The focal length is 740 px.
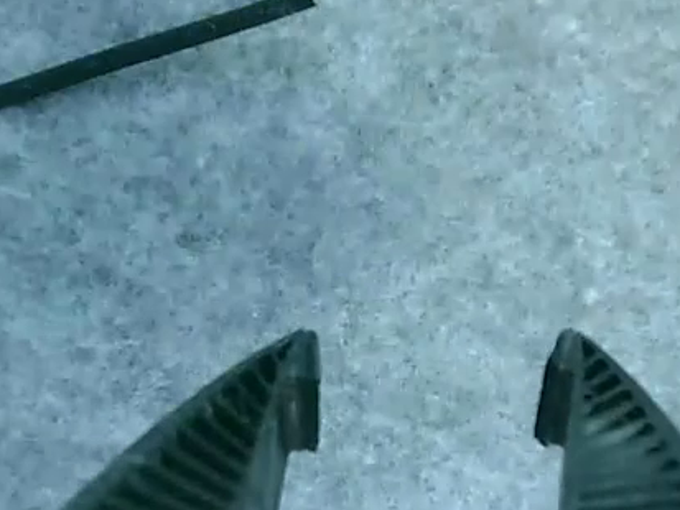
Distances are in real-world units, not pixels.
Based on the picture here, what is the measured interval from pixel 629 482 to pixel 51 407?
0.417 ft

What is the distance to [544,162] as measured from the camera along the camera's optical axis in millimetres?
183

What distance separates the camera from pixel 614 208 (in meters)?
0.18

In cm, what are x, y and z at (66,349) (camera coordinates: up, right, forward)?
(-2.1, -6.1, 17.2)

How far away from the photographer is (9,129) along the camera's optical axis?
17.5 centimetres

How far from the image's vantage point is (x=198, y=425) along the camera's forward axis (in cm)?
10.4

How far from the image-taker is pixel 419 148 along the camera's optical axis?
0.18 meters

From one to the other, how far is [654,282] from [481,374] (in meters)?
0.05

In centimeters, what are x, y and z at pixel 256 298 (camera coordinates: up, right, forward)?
(-1.0, -2.0, 17.6)

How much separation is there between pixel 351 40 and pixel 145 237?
2.71 inches

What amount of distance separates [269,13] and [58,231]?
71 millimetres

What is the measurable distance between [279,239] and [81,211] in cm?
4.6

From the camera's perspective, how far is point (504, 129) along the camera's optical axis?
182mm

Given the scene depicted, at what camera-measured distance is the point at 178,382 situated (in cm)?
17.3

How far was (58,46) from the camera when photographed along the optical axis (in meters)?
0.18

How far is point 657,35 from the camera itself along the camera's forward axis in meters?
0.19

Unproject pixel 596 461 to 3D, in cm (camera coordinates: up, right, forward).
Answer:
(-2.7, 3.3, 9.5)

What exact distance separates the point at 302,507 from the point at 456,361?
49mm
